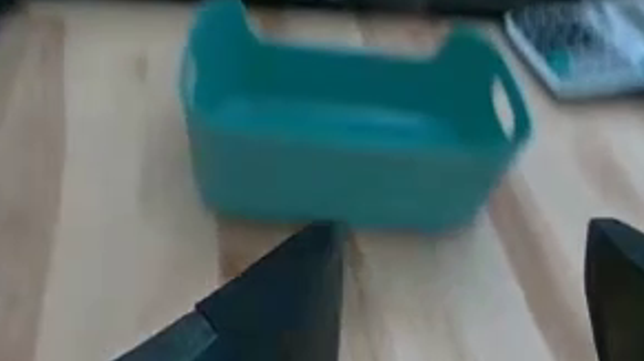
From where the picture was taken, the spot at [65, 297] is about 380 mm away.
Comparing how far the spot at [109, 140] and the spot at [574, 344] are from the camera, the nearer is the spot at [574, 344].
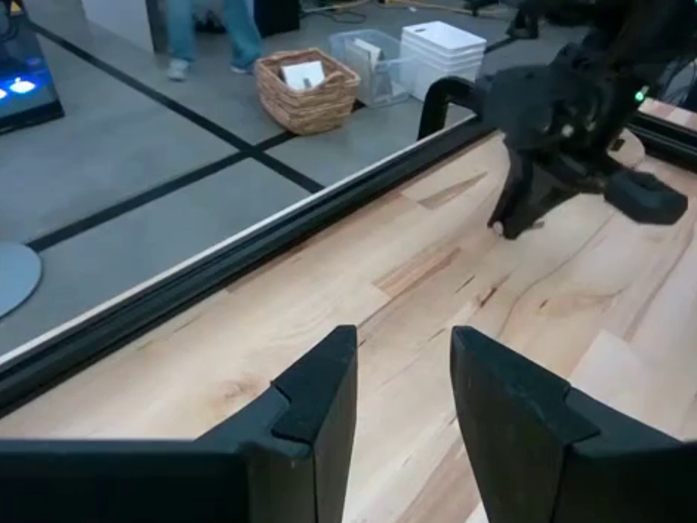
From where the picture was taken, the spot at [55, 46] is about 3497 mm away.
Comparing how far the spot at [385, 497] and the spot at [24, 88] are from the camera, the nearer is the spot at [385, 497].
